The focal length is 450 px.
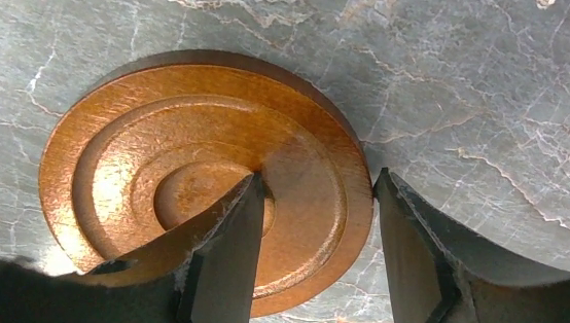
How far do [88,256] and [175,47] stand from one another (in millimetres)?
83

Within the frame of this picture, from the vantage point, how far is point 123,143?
0.463 ft

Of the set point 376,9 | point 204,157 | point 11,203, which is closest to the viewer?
point 376,9

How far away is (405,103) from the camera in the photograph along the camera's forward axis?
0.14 m

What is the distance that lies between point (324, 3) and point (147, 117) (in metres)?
0.06

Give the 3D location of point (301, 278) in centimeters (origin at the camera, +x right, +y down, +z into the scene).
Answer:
(0.7, 4.4, 17.1)

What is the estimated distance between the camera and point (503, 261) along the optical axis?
0.07 metres

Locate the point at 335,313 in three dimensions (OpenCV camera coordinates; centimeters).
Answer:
(2.3, 6.7, 20.0)

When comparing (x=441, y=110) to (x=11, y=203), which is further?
(x=11, y=203)

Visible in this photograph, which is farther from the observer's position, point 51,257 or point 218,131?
point 51,257

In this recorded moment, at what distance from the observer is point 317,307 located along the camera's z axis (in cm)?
19.8

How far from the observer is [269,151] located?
0.14m

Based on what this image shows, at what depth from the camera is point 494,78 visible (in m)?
0.14

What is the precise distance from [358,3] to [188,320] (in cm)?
9.4

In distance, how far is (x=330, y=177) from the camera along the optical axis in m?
0.15

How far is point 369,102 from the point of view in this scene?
14.1 centimetres

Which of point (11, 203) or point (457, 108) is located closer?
point (457, 108)

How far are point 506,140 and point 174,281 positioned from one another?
0.12 m

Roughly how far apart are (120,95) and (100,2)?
0.03 m

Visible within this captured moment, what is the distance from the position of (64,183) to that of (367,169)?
0.10 metres

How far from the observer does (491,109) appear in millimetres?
141

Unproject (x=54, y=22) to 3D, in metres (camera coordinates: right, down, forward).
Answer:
(-0.065, -0.040, 0.129)

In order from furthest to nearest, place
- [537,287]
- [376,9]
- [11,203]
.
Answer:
[11,203] → [376,9] → [537,287]
